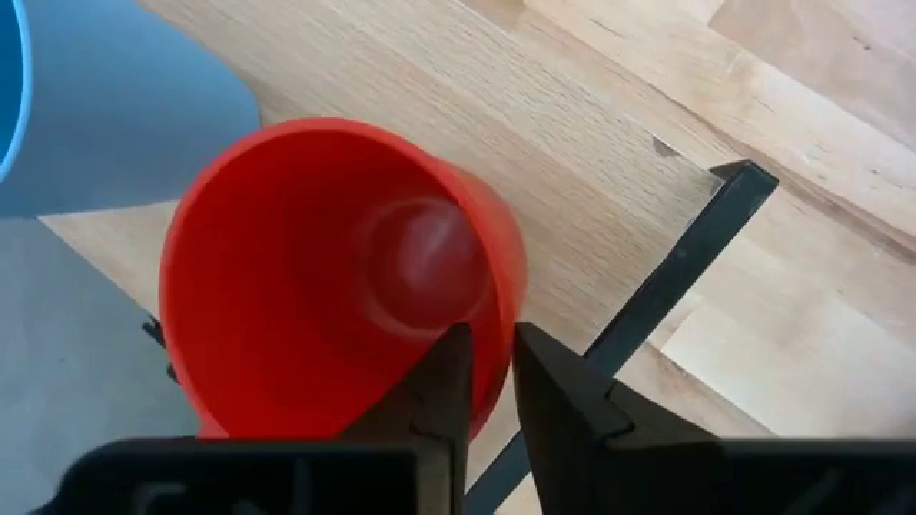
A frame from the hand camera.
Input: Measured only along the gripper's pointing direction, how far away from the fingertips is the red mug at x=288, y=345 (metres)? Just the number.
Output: 0.027
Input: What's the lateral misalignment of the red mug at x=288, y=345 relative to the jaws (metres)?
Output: 0.061 to the left
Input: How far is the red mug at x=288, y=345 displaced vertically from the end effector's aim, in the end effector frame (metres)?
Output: 0.018 down
